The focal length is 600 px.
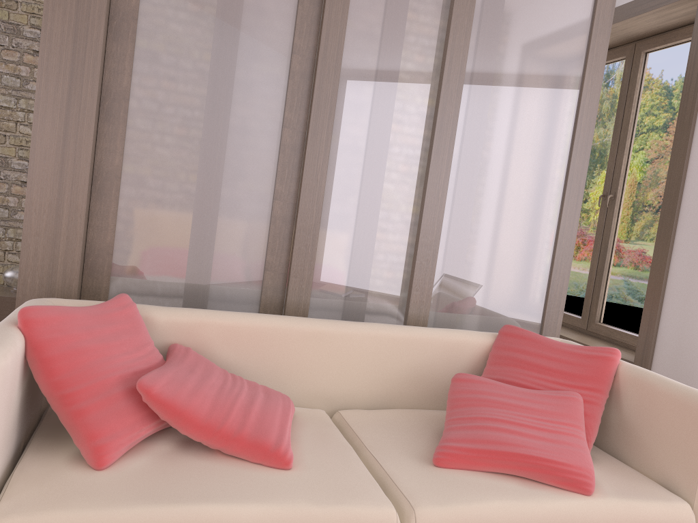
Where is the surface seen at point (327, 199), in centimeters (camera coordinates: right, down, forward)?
(-9, -26, 255)

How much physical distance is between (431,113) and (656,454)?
1.59 metres

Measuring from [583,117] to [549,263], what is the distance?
69 cm

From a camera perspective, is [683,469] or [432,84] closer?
[683,469]

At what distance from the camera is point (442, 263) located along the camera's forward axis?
2687 mm

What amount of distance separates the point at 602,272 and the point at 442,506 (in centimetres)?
351

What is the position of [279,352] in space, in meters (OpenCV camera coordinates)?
(-0.26, 0.34, 2.25)

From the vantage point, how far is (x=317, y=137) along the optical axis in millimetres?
2494

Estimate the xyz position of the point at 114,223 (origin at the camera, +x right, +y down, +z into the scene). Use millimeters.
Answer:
(-911, -149, 2346)

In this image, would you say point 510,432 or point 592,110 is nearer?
point 510,432

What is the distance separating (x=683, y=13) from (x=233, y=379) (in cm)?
380

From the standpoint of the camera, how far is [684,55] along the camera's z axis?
4137mm

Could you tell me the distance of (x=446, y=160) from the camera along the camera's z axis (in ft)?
8.60

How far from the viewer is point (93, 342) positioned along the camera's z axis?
1.74m

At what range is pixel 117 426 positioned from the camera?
63.8 inches

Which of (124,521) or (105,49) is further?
(105,49)

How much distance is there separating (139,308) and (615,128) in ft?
13.1

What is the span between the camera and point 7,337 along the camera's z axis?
152cm

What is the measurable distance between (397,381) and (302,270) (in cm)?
60

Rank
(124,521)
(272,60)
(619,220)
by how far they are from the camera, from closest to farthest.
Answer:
1. (124,521)
2. (272,60)
3. (619,220)

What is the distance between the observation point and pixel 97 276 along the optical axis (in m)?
2.35

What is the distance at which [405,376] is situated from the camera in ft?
7.92

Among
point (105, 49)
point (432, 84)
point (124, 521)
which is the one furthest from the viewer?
point (432, 84)
